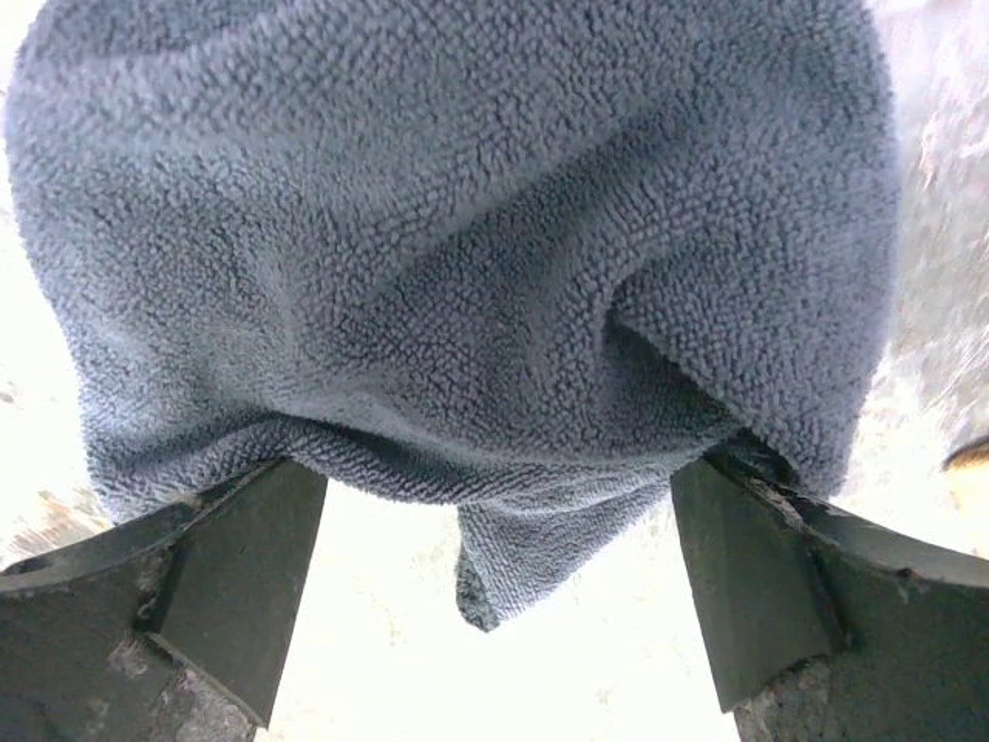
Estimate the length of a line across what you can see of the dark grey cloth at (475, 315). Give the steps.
Actual span ≈ 14.1 cm
Endpoints: (57, 315), (886, 315)
Apparent span = 886 − 57 = 829 px
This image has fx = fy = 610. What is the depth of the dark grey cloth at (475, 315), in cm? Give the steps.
Distance = focal length × actual span ÷ apparent span = 610 × 14.1 ÷ 829 = 10.4 cm
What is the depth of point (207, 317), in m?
0.099
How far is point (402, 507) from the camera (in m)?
0.169
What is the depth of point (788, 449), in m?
0.108
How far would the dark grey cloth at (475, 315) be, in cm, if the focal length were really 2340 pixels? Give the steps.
Distance = focal length × actual span ÷ apparent span = 2340 × 14.1 ÷ 829 = 39.8 cm
